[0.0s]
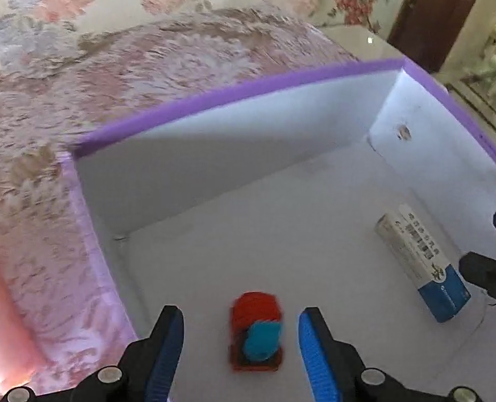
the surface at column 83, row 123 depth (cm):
32.2
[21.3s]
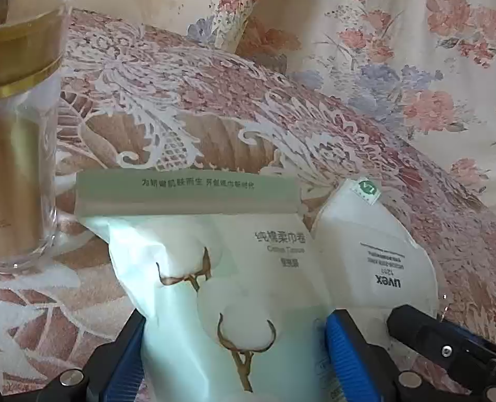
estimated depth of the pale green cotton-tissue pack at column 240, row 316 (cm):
9.6
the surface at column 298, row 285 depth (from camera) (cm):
11.4
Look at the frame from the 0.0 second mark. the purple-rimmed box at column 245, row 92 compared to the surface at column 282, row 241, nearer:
purple-rimmed box at column 245, row 92
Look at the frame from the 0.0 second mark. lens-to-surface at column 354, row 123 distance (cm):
30.6
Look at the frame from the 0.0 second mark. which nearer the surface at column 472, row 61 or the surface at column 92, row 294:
surface at column 92, row 294
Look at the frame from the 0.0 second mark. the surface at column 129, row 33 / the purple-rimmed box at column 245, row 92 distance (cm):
37.5
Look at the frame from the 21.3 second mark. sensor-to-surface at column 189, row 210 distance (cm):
11.8
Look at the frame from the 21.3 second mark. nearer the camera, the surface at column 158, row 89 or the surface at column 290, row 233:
surface at column 290, row 233
